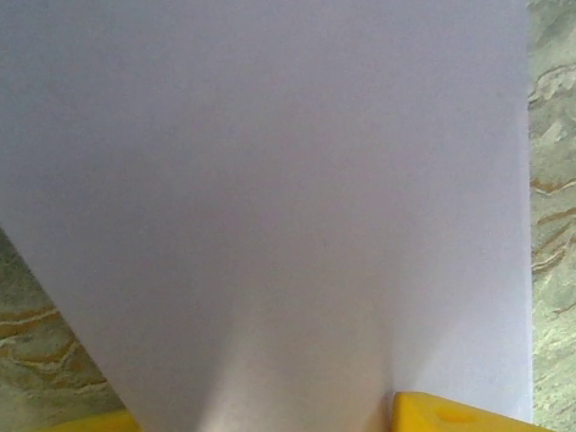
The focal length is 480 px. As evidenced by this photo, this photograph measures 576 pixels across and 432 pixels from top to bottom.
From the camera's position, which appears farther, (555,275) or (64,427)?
(555,275)

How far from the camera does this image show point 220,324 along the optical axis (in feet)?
0.24

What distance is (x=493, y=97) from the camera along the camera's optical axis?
91mm

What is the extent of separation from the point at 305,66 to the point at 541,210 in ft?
0.23

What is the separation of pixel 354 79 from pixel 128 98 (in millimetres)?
34

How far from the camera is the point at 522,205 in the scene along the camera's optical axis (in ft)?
0.35

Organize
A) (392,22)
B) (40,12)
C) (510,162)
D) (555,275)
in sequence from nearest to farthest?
(40,12) < (392,22) < (510,162) < (555,275)

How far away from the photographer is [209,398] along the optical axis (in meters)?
0.08

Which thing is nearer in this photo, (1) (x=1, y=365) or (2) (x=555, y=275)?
(1) (x=1, y=365)

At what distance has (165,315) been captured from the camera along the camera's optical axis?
0.07 m

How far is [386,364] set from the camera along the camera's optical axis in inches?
3.73

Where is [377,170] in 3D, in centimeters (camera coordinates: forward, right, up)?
(8.2, 1.5, 0.8)

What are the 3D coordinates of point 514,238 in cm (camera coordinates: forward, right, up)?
(10.8, 5.0, -0.5)

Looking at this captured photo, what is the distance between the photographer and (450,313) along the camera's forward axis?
10.2cm

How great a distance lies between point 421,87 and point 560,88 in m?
0.04

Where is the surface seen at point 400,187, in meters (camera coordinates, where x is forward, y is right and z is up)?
(0.085, 0.020, 0.005)

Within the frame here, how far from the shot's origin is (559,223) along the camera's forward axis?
0.380ft

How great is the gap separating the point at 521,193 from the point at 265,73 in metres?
0.07

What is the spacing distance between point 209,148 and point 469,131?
0.05 m

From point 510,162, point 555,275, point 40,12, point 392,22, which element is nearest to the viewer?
point 40,12

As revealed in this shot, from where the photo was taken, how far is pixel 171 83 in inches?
2.49

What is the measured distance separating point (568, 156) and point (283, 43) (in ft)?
0.25

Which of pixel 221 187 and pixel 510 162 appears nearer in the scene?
pixel 221 187
